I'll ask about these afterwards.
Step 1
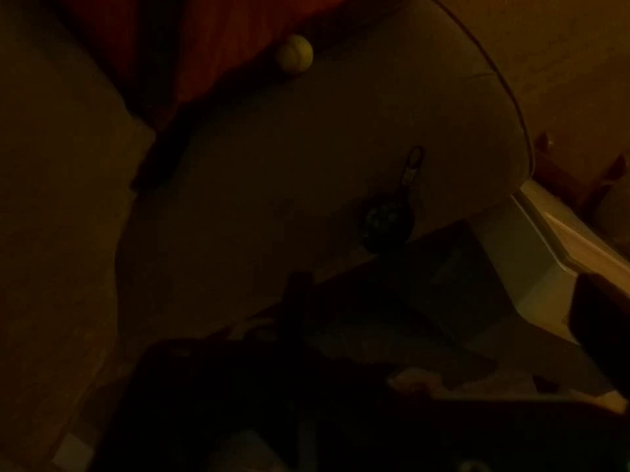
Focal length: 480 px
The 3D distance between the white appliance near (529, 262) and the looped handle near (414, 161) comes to 0.274 m.
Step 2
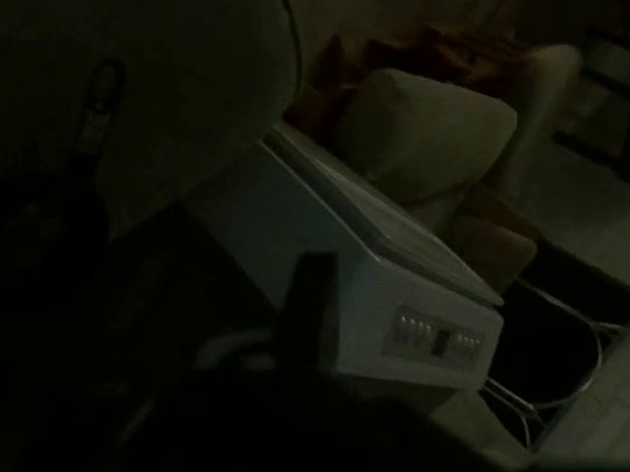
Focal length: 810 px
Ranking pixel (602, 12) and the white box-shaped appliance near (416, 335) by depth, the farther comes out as pixel (602, 12).
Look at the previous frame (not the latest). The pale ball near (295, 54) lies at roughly 0.769 m from the camera.
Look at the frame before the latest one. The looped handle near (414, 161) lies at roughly 0.692 m from the camera.
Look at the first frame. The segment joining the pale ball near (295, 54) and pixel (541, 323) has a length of 0.580 m.
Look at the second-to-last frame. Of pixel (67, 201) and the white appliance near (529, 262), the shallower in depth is pixel (67, 201).
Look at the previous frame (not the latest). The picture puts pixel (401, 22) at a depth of 0.789 m.
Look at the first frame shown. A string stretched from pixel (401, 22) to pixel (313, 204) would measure 0.350 m.
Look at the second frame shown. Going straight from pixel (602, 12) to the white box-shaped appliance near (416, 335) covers 2.365 m.
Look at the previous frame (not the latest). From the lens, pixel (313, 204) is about 0.708 m away.
